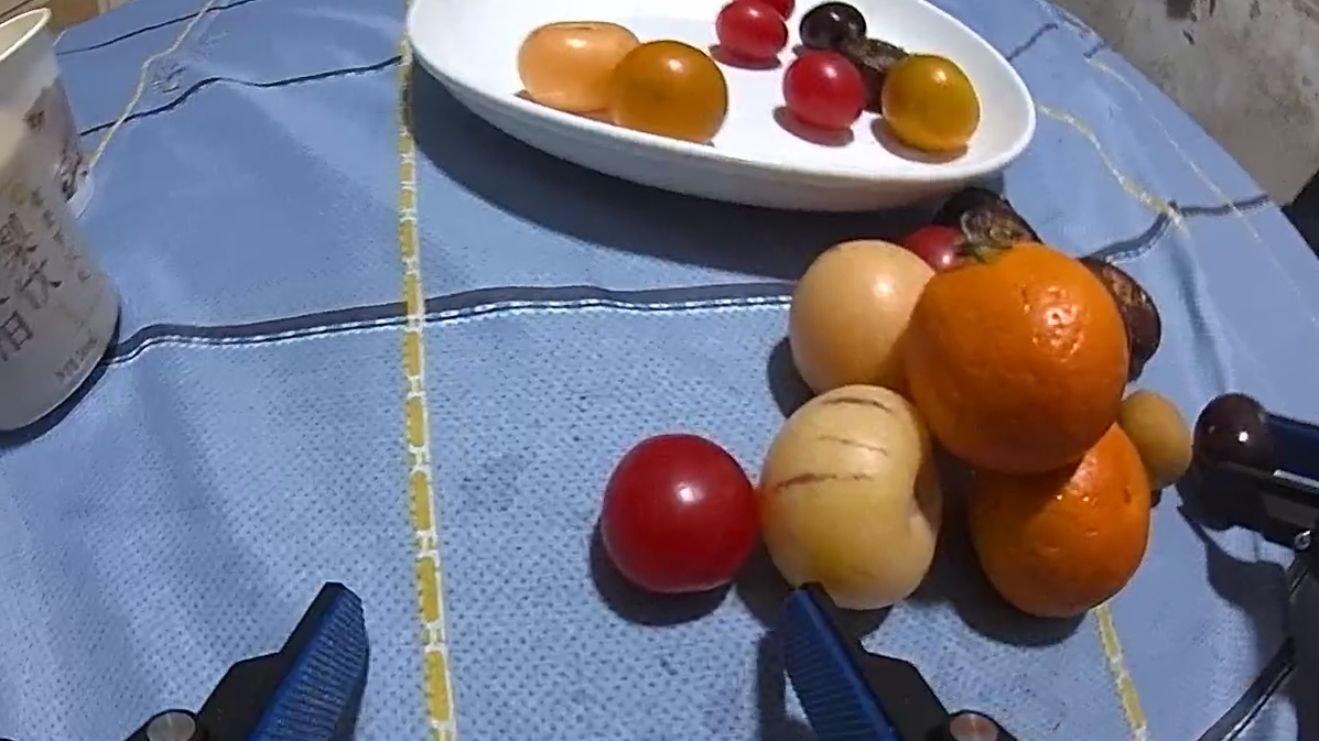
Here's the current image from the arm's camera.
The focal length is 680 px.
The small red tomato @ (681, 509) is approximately 2.9 centimeters in width.
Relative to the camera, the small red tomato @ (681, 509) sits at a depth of 11.6 centimeters.
